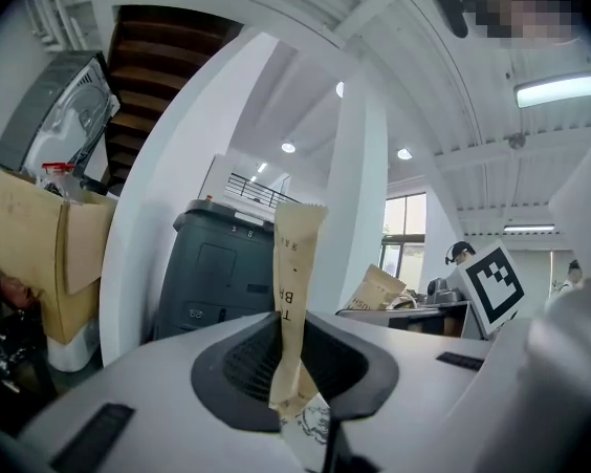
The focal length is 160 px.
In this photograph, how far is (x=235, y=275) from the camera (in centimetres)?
66.4

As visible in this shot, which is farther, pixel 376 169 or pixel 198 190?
pixel 198 190

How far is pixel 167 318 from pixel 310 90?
5.263 m

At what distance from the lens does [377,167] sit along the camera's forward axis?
69.9 centimetres

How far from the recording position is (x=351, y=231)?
0.610m

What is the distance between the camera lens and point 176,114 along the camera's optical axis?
44.5 cm

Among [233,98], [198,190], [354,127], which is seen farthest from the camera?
[198,190]

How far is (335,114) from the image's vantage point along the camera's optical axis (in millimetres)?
4047

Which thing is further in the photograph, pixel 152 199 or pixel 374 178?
pixel 374 178

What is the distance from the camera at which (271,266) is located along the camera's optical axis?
0.777 m

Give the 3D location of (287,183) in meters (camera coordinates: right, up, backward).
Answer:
(-0.316, 2.209, -6.287)

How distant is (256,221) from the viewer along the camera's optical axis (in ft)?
2.154

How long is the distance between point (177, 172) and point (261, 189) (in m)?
5.832

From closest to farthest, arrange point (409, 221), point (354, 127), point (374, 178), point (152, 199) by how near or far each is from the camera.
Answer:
point (152, 199)
point (374, 178)
point (354, 127)
point (409, 221)

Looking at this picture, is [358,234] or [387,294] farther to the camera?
[358,234]

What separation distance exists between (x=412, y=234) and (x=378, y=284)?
20.901 ft

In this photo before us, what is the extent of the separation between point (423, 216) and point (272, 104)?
6226 mm

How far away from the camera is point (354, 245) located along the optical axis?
59.3 cm

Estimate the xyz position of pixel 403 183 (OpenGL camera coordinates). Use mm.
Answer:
(4380, 2125, -5498)

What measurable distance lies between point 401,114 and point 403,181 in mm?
5549

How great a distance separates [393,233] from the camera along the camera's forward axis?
5.704 m

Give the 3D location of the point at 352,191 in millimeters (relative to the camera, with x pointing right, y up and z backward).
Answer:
(253, 198, -662)

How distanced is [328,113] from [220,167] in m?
4.187
